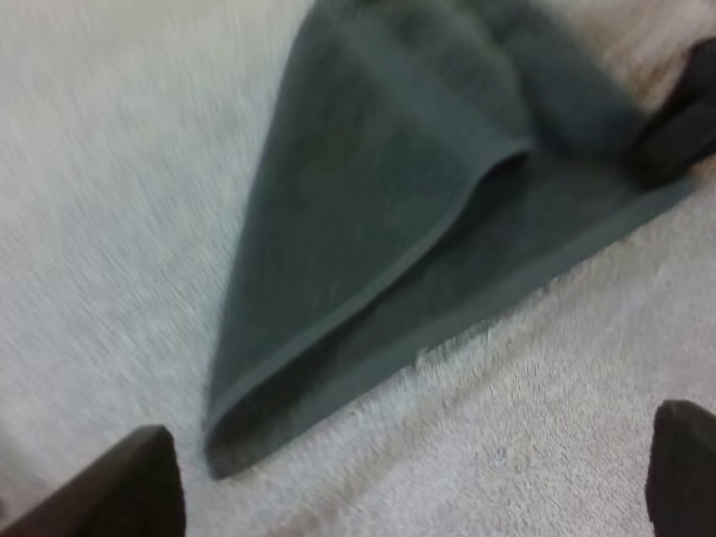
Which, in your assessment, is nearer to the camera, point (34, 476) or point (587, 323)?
point (34, 476)

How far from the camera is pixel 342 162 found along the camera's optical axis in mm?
336

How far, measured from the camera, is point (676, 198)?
37.3 cm

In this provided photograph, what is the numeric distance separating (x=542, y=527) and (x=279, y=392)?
0.128 meters

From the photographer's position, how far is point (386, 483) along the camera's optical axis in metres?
0.308

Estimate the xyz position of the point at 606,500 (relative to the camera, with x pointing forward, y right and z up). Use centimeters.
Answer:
(31.6, 11.0, -10.3)

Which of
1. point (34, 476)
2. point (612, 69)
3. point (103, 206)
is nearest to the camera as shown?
point (34, 476)

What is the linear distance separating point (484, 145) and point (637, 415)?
0.485 ft

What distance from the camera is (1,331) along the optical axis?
1.029 feet

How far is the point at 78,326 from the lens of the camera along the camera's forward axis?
1.043 ft

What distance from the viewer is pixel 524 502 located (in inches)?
12.27

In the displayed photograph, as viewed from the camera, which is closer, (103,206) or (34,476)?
(34,476)

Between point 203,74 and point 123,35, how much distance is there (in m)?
0.047

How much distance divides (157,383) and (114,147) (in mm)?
121

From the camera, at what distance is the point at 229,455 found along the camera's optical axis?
0.998ft

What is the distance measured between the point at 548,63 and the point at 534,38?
1.9 centimetres

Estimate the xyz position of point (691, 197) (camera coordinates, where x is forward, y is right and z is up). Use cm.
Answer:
(37.7, 17.7, 3.8)

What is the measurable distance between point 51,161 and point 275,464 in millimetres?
180

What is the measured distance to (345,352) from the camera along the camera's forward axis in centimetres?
32.1

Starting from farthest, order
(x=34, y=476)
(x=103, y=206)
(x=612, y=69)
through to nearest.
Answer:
(x=612, y=69), (x=103, y=206), (x=34, y=476)

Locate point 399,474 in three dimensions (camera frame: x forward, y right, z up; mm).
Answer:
(309, 18, -89)

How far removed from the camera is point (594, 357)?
33.9cm

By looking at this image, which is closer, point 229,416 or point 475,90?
point 229,416
